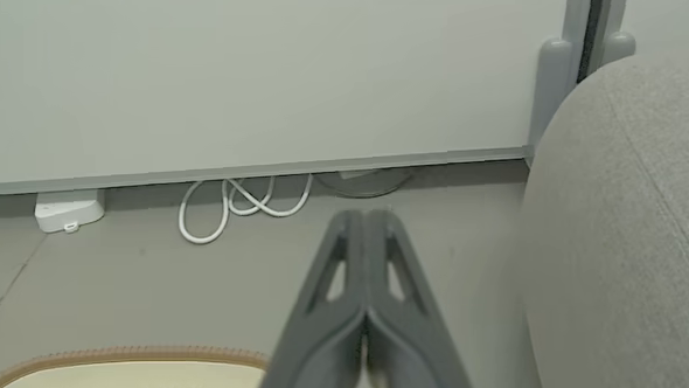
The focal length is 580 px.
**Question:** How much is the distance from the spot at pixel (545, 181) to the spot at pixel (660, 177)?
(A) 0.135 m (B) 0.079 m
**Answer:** (A) 0.135 m

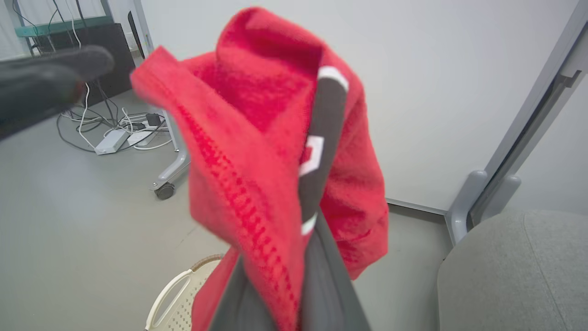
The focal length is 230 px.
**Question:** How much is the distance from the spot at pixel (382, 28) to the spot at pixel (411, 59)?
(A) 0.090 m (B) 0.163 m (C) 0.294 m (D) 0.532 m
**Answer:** (A) 0.090 m

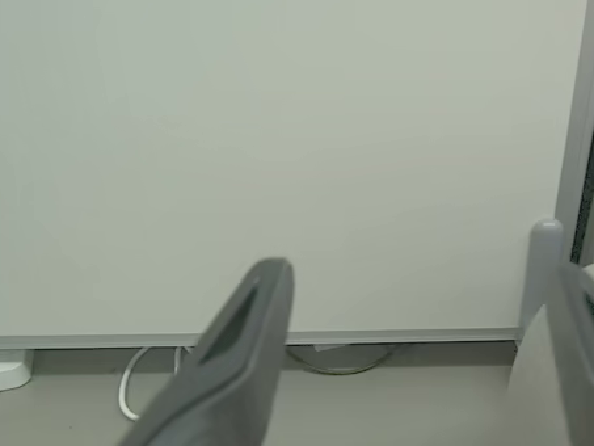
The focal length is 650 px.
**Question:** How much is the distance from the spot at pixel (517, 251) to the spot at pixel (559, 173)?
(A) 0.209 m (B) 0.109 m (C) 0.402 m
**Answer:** (B) 0.109 m

